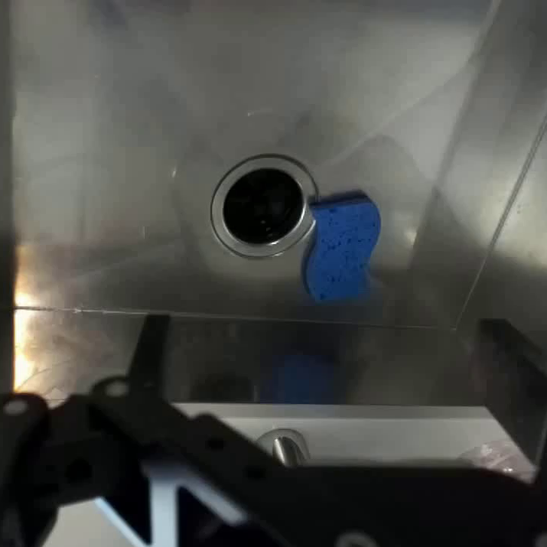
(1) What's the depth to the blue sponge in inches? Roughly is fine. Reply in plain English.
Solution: About 22 in from the camera.
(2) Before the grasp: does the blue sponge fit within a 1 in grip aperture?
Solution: no
